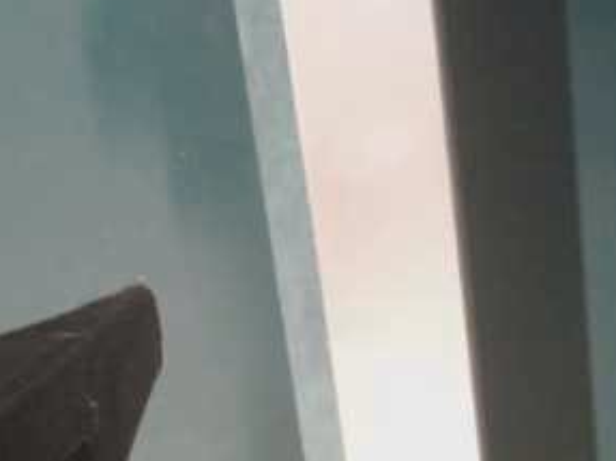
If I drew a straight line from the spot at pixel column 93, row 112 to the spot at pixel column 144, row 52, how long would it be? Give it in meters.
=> Looks like 0.01 meters.
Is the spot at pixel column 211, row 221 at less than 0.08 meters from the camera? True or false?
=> False.
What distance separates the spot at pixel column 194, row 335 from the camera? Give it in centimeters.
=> 19 centimeters.
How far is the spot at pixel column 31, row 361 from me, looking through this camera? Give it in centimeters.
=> The spot at pixel column 31, row 361 sits about 12 centimeters away.
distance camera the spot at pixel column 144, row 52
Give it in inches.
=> 7 inches.
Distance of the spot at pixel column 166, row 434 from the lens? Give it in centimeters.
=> Maybe 19 centimeters.
